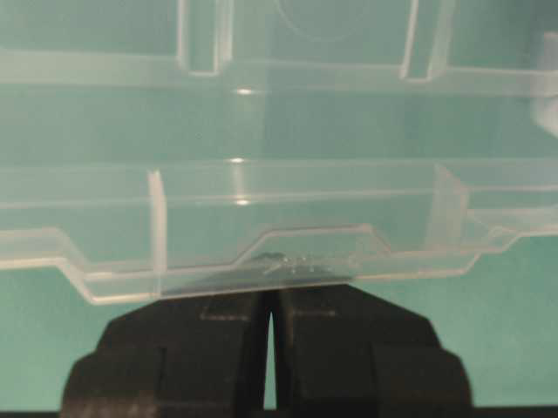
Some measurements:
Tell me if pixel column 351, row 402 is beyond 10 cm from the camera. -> no
